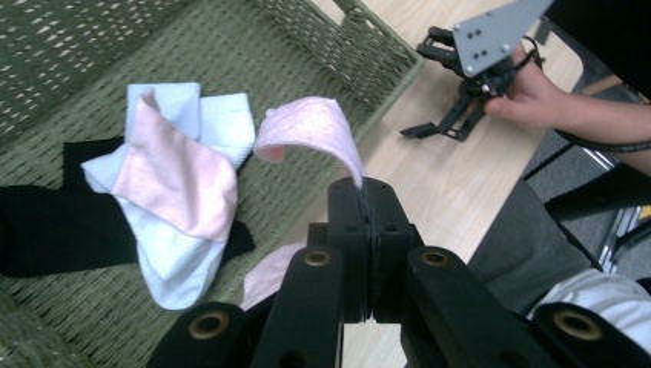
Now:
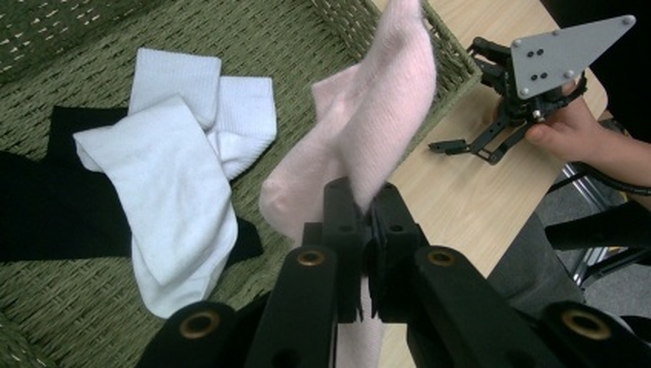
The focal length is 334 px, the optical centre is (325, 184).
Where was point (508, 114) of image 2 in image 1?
[468, 92]
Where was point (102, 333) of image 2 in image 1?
[123, 330]
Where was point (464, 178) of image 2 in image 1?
[441, 158]
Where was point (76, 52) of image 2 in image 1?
[77, 96]
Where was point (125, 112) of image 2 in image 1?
[122, 140]
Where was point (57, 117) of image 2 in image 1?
[68, 152]
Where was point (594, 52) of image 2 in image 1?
[523, 26]
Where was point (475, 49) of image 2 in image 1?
[432, 38]
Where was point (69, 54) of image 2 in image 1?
[73, 98]
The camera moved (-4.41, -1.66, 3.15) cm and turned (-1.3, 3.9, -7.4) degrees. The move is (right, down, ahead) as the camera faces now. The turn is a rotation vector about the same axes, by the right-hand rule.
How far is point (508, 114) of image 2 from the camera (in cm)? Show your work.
Same point in image 1: (468, 92)
Lens distortion: small
Without the rotation = (468, 92) rotated by (1.3, -3.9, 7.4) degrees = (453, 104)
Parallax in x = 453 - 508 = -55 px
Pixels from centre = 453 - 325 = 128 px
Depth = (focal length × move right - pixels from centre × move ahead) / parallax = (334 × (-4.41) - 128 × 3.15) / (-55) = (-1472.94 - 403.2) / (-55) = -1876.14 / (-55) = 34.1 cm
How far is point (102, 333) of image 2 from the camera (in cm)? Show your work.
Same point in image 1: (123, 330)
Lens distortion: small
Without the rotation = (123, 330) rotated by (1.3, -3.9, 7.4) degrees = (75, 298)
Parallax in y = 298 - 333 = -35 px
Pixels from centre = 298 - 184 = 114 px
Depth = (focal length × move down - pixels from centre × move ahead) / parallax = (334 × (-1.66) - 114 × 3.15) / (-35) = (-554.44 - 359.1) / (-35) = -913.54 / (-35) = 26.1 cm
